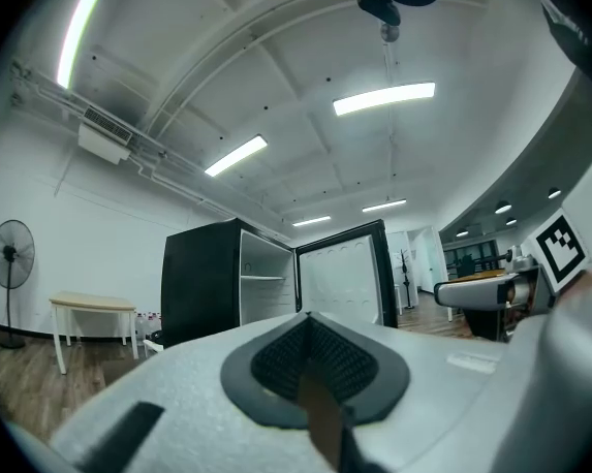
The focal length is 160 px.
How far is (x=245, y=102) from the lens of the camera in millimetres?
1920

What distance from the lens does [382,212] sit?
474.0 cm

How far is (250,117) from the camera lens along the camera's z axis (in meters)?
2.18

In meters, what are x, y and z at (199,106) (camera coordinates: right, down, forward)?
(-1.509, -2.025, 1.809)

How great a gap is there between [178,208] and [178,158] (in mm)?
1003

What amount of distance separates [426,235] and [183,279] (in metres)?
6.21

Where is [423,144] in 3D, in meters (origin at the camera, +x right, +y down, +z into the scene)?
(2.780, -2.062, 2.556)

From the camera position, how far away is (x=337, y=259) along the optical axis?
1.752 ft

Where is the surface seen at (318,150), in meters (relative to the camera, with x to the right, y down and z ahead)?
(0.466, -1.808, 3.005)

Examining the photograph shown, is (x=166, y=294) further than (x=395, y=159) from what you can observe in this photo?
No

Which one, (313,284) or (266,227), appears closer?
(313,284)

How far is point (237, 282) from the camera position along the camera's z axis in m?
0.34

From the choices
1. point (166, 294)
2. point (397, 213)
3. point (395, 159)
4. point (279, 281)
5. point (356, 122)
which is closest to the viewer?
point (166, 294)

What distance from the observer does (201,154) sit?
9.068 feet

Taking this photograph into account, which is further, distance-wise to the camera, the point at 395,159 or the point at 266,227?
the point at 266,227

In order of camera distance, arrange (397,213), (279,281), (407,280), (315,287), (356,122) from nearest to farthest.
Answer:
1. (315,287)
2. (279,281)
3. (356,122)
4. (407,280)
5. (397,213)

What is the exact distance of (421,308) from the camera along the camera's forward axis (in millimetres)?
3012

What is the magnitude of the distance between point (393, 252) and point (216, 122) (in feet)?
16.86

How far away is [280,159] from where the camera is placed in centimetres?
322.0

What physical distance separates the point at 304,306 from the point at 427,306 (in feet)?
14.25

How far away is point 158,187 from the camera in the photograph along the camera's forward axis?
2.44m

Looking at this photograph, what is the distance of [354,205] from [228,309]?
17.451 feet

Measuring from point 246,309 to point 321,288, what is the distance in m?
0.35
